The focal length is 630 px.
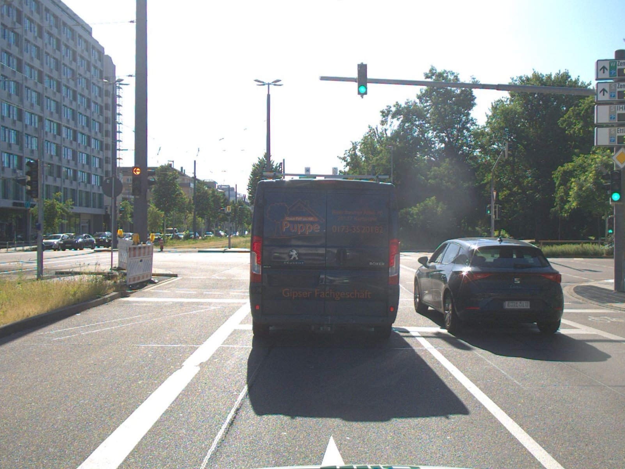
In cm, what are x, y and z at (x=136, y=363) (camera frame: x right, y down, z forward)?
(-199, 139, 722)

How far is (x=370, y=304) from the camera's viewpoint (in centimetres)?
827

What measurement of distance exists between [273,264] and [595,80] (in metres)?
12.2

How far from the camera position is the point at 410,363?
735cm

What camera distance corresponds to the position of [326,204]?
8.22m

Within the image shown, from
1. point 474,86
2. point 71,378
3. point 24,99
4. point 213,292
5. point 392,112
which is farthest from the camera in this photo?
point 24,99

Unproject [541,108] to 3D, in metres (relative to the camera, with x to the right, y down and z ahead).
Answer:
(25.32, -13.28, 68.81)

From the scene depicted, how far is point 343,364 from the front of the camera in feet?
24.4

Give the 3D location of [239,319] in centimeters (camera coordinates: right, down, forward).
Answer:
(-127, 141, 1109)

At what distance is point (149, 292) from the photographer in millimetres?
15692

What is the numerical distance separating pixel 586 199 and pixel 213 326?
3345 cm

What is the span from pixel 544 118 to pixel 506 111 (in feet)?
14.1

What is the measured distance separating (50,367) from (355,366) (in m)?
3.38

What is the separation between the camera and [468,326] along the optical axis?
9.50 metres

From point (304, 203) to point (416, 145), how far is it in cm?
6216

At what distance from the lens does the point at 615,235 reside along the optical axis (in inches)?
1423

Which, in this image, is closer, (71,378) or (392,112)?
(71,378)

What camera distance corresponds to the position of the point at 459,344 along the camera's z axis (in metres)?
8.77

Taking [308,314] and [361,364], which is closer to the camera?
[361,364]

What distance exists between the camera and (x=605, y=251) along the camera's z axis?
3634cm

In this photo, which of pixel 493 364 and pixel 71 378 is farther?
pixel 493 364

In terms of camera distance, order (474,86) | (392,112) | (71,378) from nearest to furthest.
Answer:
(71,378), (474,86), (392,112)

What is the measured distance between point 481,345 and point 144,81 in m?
13.4
